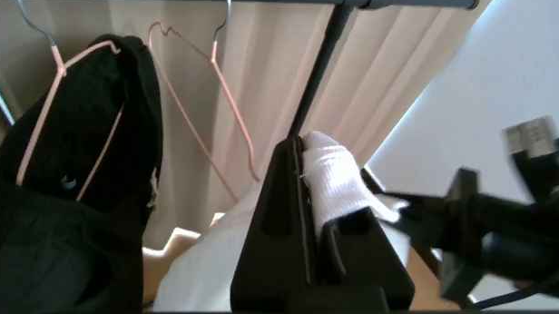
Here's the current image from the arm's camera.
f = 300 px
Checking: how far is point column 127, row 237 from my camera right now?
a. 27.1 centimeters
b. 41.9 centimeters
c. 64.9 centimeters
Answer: b
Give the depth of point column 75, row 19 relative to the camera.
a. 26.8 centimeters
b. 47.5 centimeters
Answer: b
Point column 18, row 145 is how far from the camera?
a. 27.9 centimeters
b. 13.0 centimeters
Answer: a
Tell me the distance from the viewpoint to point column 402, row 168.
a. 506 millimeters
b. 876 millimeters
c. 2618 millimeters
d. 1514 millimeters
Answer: d
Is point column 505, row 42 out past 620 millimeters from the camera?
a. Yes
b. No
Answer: a
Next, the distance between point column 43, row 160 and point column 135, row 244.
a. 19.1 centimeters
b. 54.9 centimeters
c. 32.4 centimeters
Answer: a
